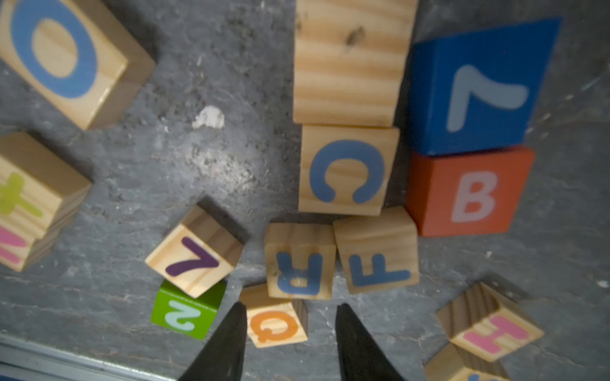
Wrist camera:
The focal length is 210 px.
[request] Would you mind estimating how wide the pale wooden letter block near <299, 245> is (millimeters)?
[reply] About 29 millimeters
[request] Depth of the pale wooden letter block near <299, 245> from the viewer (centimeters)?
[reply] About 8.5 centimeters
